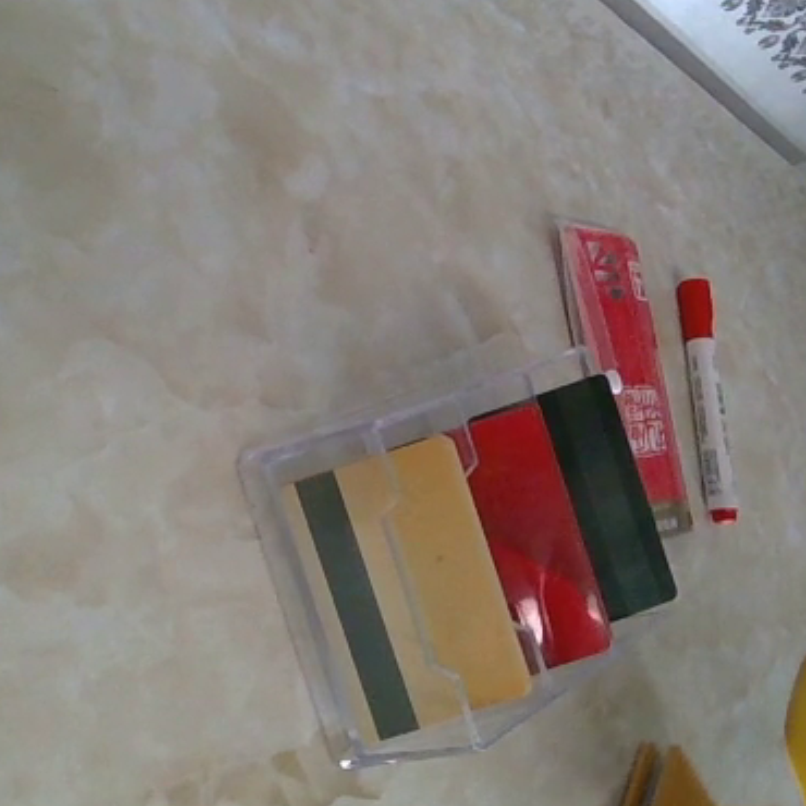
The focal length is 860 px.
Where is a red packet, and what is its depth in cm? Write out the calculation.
Pixel: (530, 526)
Opposite edges: (494, 415), (575, 661)
Size in pixels = sqrt((575 - 494)^2 + (661 - 415)^2) = 259 px
Physical size: about 8.5 cm
Depth = focal length * physical size / size in pixels = 860 * 8.5 / 259 = 28.2 cm
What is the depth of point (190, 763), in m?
0.24
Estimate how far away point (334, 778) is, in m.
0.27
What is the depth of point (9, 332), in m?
0.23
